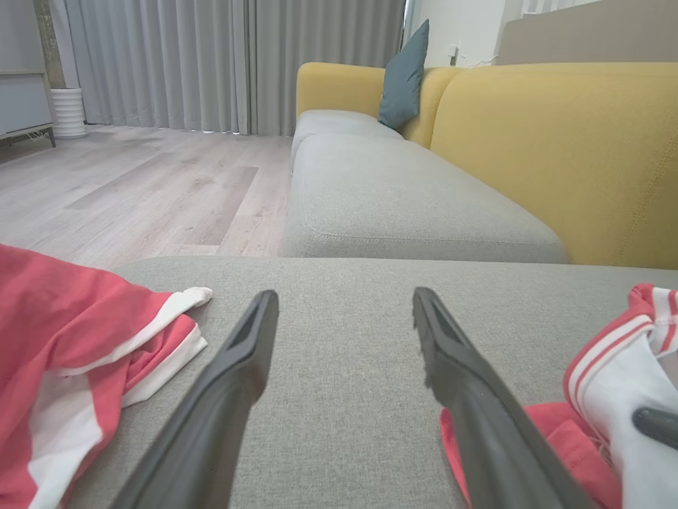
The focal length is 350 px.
Q1. Say the depth of point (331, 314). Give it in centimeters.
A1. 33.2 cm

Q2. depth from camera for point (647, 271)
Give it in centimeters.
A2. 50.2 cm

Q3. What's the distance from my viewpoint to point (667, 196) (centimeters)?
A3. 58.0 cm

Q4. Please tell me the depth of point (451, 134) as seen from the camera. Give it in centimeters.
A4. 138.4 cm

Q5. Point (75, 474) from point (647, 271), distance (centimeters)?
A5. 69.7 cm

Q6. Work out which of point (75, 474) and point (425, 438) is closer to the camera.
A6. point (75, 474)

Q7. Between point (331, 314) and point (425, 438), what's the distance (centimeters)?
A7. 14.5 cm

